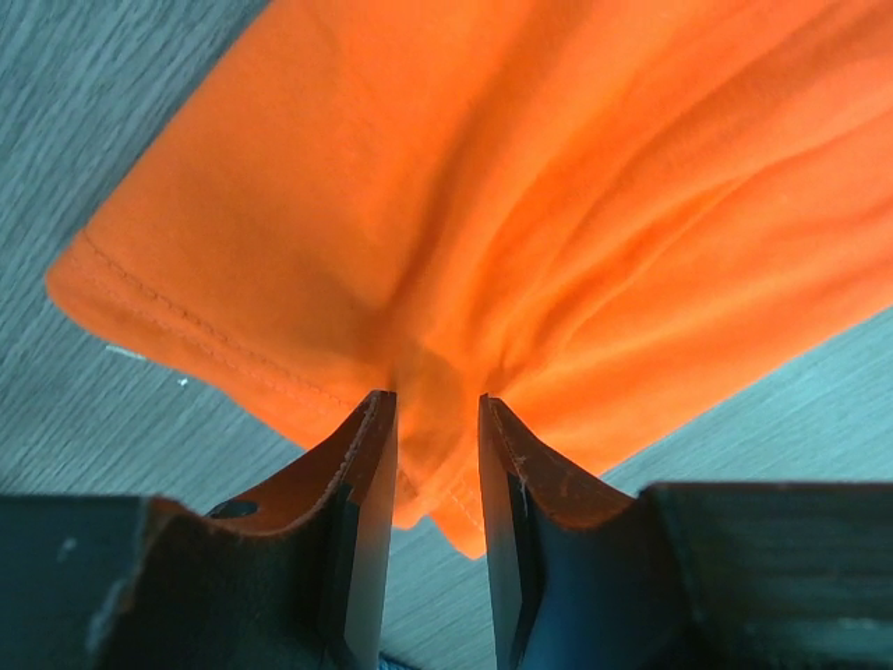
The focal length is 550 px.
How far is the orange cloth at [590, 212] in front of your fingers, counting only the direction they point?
3.0 cm
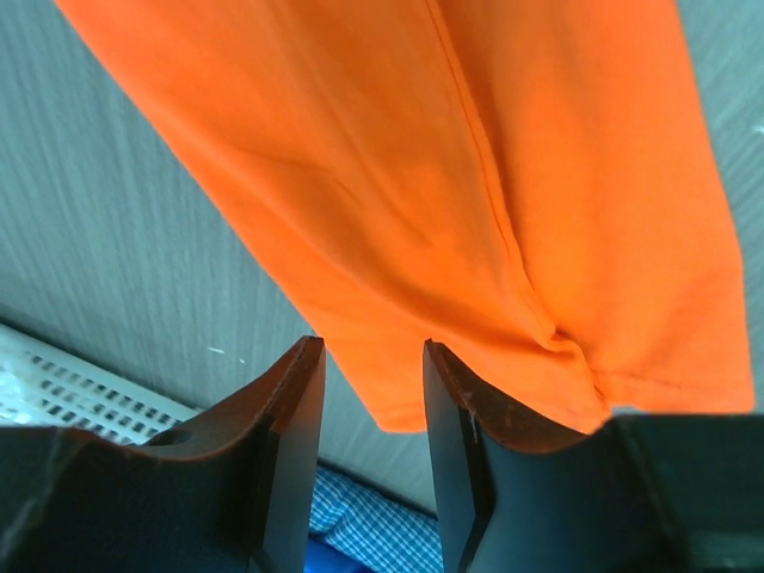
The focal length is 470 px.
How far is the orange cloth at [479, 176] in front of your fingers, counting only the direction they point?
4.1 cm
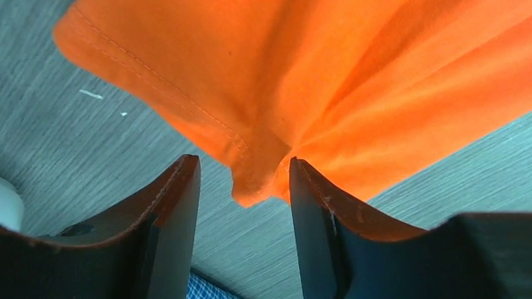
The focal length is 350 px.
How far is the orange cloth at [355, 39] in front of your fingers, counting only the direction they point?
3.3 cm
